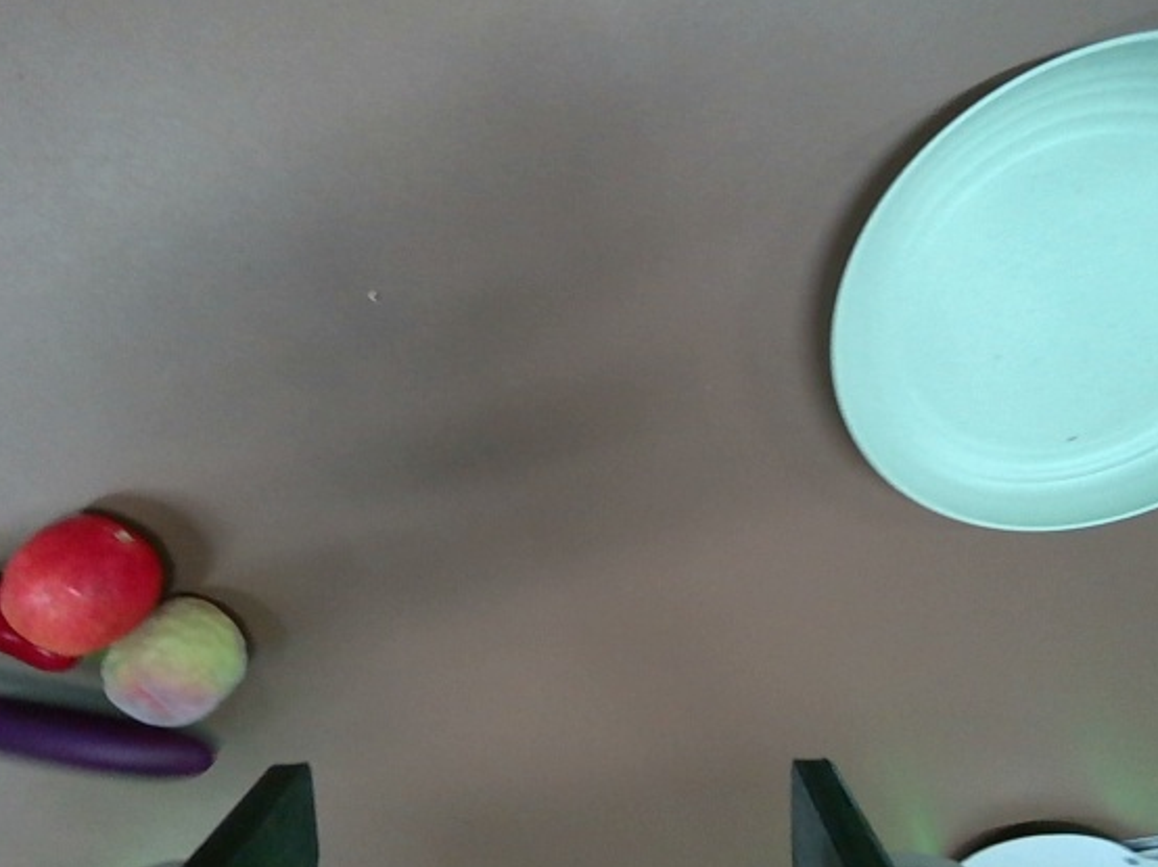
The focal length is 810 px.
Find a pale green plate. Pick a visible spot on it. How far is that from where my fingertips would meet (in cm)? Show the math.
Where the fingertips would meet: pixel (553, 773), depth ~ 16.4 cm
Pale green plate: pixel (1064, 287), depth ~ 36.4 cm
Forward = object depth - fingertip depth = 36.4 - 16.4 = 20.0 cm
Right of the fingertips ~ 21.9 cm
Down from the fingertips ~ -14.7 cm
Distance = sqrt(forward**2 + right**2 + down**2) = sqrt(20.0**2 + 21.9**2 + (-14.7)**2) = 33.1 cm
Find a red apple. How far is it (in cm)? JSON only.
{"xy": [82, 586], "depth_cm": 43.6}
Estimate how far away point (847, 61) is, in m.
0.326
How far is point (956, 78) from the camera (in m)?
0.326
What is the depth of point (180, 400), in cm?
43.5
